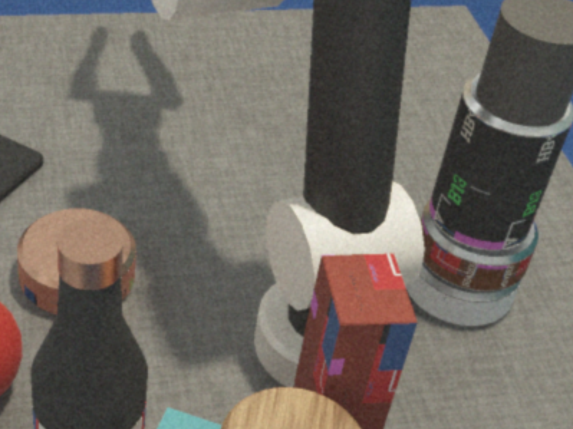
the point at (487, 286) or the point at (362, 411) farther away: the point at (487, 286)
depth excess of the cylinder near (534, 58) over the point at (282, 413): 113 millimeters
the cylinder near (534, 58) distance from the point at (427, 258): 186 millimeters
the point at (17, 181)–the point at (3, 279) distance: 103 millimeters
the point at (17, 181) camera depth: 830 millimeters
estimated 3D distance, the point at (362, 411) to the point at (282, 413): 63 millimeters
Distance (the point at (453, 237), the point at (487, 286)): 46 millimeters
